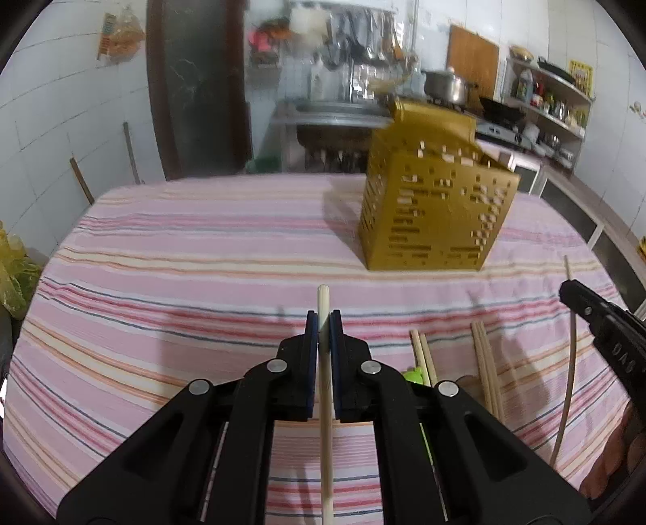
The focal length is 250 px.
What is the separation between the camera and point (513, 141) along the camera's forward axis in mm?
948

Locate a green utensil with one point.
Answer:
(414, 377)

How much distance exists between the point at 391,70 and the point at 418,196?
4.525 ft

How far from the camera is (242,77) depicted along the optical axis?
109.0 cm

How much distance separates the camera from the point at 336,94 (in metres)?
1.173

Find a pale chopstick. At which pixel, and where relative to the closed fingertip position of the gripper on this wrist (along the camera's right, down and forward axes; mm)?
[326,403], offset (2, 32, -30)

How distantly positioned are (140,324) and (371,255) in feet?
0.790

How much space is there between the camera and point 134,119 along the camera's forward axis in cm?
107.7

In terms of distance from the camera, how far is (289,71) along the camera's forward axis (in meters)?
1.096

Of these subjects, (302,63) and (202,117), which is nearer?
(302,63)

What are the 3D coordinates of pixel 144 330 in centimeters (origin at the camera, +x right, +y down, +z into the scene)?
(-16.6, 6.8, 18.1)

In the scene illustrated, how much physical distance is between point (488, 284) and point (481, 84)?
1713 mm

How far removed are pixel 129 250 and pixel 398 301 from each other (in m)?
0.327

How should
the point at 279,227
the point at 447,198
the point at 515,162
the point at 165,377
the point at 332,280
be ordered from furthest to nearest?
the point at 515,162, the point at 279,227, the point at 332,280, the point at 447,198, the point at 165,377

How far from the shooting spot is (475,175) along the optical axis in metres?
0.186

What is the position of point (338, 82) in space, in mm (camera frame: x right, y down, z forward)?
(83, -955, 1123)

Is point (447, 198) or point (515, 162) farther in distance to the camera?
point (515, 162)

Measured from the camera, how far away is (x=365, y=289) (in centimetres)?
23.8

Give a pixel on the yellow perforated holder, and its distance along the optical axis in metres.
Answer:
(431, 213), 0.213 metres

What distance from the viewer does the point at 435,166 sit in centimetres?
18.2
